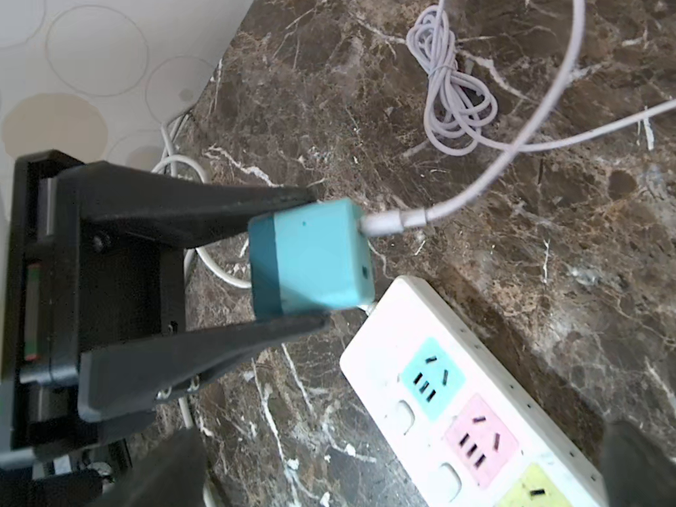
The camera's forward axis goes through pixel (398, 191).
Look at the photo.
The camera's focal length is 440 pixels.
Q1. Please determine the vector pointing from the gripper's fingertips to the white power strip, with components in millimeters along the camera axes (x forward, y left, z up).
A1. (134, -57, -92)

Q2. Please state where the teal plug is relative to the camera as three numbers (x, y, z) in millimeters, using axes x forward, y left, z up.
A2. (170, 36, -18)

